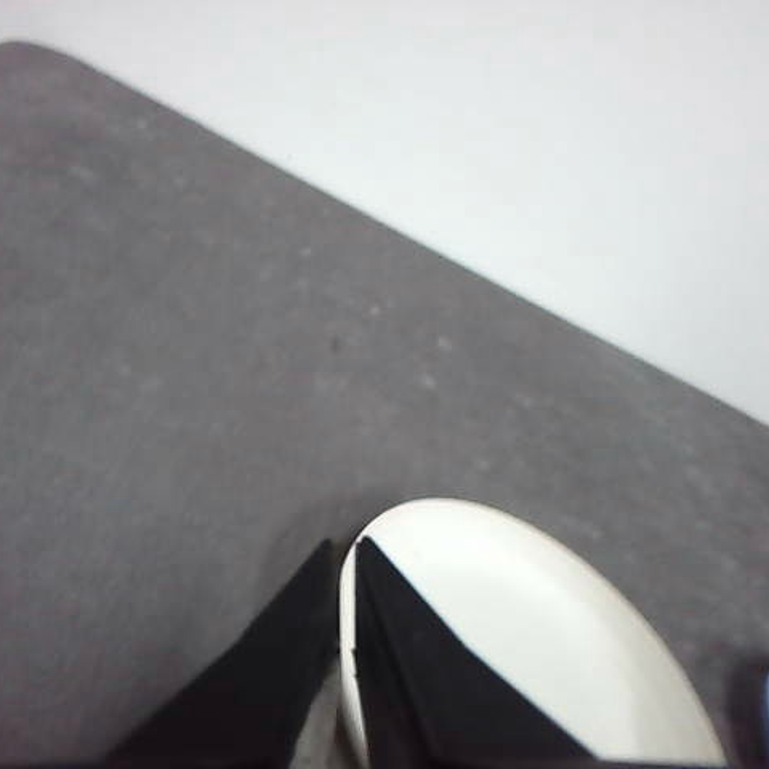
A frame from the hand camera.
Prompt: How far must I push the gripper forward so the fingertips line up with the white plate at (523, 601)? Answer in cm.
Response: approximately 21 cm

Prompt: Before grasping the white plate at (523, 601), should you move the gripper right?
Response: yes

